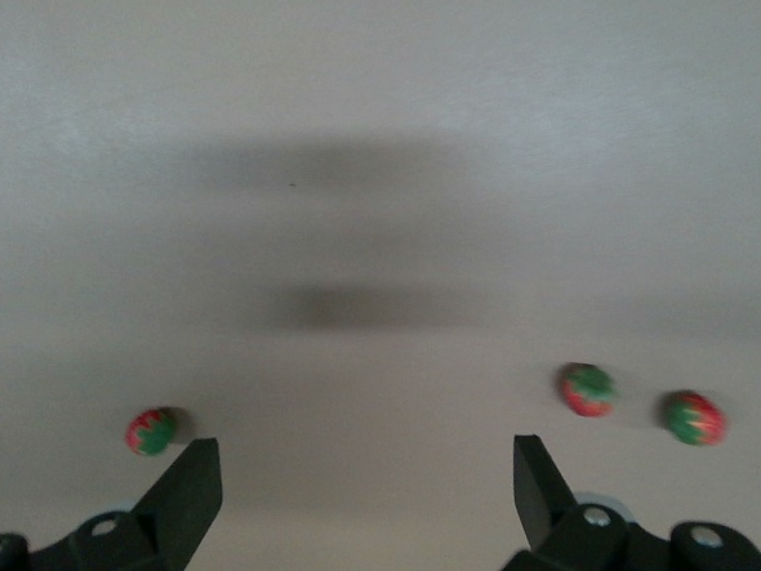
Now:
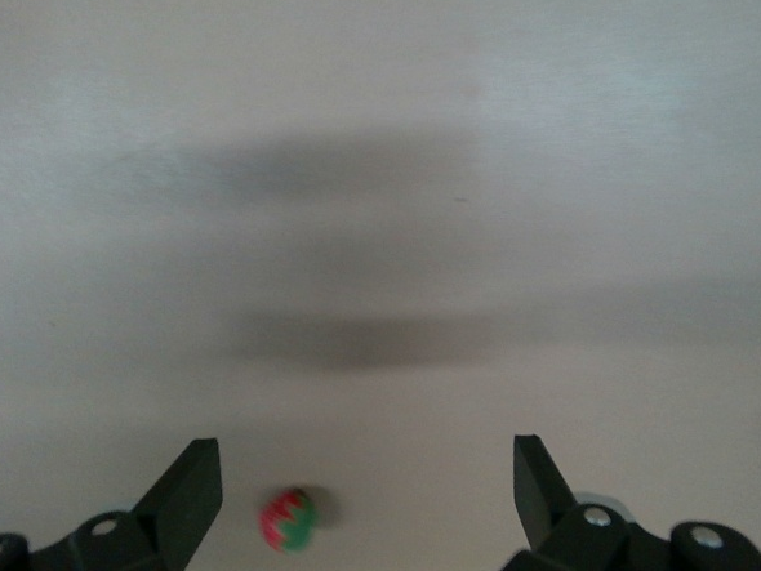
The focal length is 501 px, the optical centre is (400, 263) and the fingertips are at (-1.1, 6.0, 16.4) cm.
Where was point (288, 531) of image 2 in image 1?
[143, 437]
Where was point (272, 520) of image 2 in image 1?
[134, 428]
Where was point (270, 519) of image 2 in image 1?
[133, 427]
